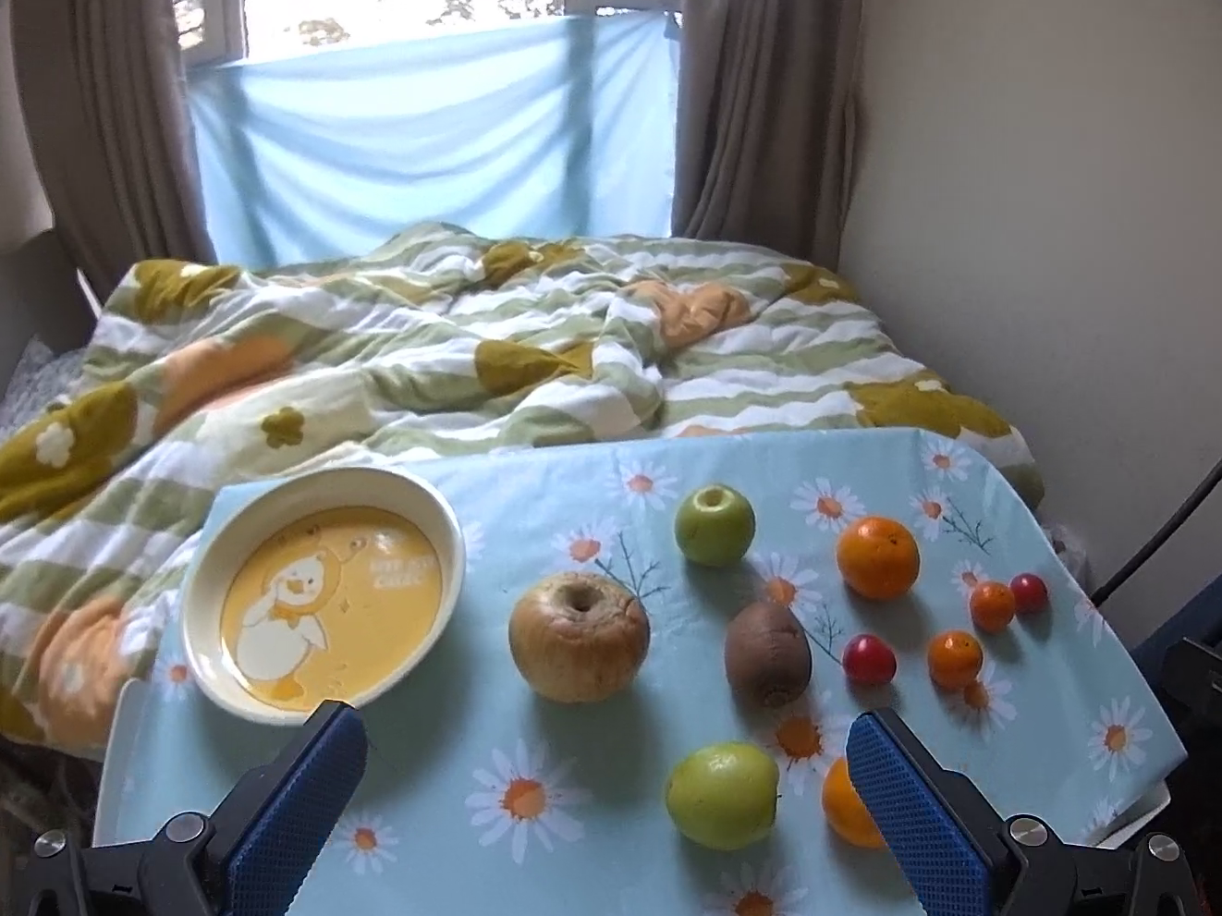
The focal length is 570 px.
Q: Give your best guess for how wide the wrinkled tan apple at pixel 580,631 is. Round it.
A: 7 cm.
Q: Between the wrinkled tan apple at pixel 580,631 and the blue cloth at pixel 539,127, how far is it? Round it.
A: 148 cm.
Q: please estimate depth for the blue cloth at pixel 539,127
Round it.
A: 120 cm.
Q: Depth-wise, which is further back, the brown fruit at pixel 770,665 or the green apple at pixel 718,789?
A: The brown fruit.
